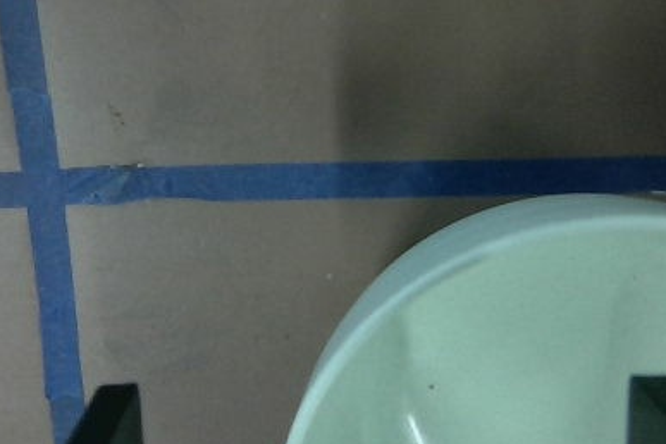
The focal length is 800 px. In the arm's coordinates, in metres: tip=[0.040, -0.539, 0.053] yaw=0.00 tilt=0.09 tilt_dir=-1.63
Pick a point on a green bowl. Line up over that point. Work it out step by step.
Green bowl: pixel (575, 367)
Where the gripper would land: (365, 282)
Offset right in the image ≈ 0.056 m
Offset up in the image ≈ -0.025 m
Image right, in the arm's axes = (cos(yaw), sin(yaw)) = (cos(0.00), sin(0.00)) = (1.000, 0.000)
Image up, in the arm's axes = (-sin(yaw), cos(yaw)) = (0.000, 1.000)
Move = offset right * image right + offset up * image up = 0.056 * (1.000, 0.000) + (-0.025) * (0.000, 1.000) = (0.056, -0.025) m
New position = tip + move = (0.040, -0.539) + (0.056, -0.025) = (0.096, -0.564) m
Length of the move = sqrt(0.056^2 + (-0.025)^2) = 0.061 m
Lined up before moving (within 0.02 m)? 0.061 >= 0.02, so no
